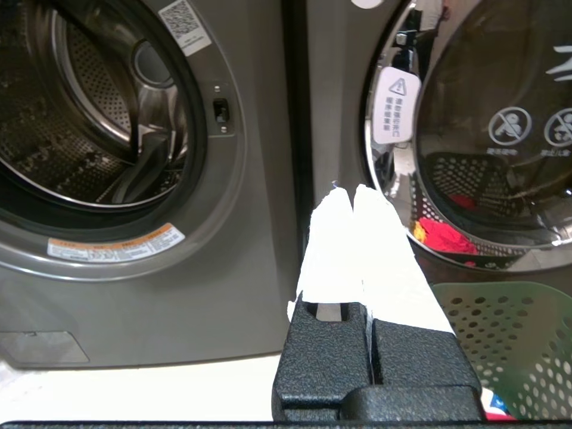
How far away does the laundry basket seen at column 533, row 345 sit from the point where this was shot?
0.630 m.

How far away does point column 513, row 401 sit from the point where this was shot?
0.680 m.

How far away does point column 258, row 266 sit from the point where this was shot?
0.695 m.

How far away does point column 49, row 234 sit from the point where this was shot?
0.690 m.

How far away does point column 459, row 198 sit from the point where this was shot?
0.551 m.

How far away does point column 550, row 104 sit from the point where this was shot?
0.463 m.

